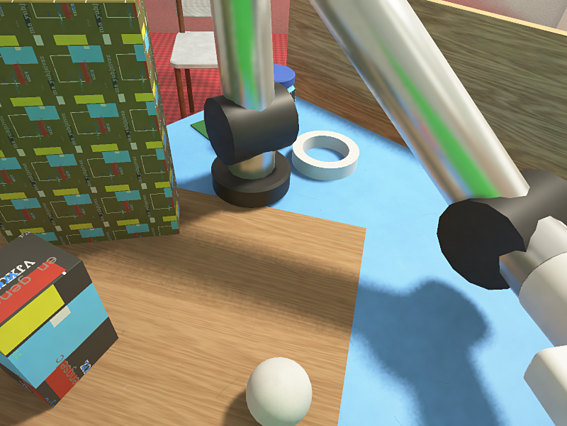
spatial distance pixel column 62, row 331 to the box located at column 49, row 317 ... 24 mm
pixel column 189, row 188 to pixel column 60, row 418 straight line ... 324 mm
pixel column 330, row 53 or the box located at column 49, row 317 farther away ... Pixel column 330, row 53
pixel column 189, row 188 distance from viewpoint ... 572 mm
the ball located at column 278, row 392 camera distance ... 306 mm
depth of pixel column 298, row 10 ... 782 mm
range the ball located at column 278, row 392 to pixel column 298, row 10 ... 729 mm
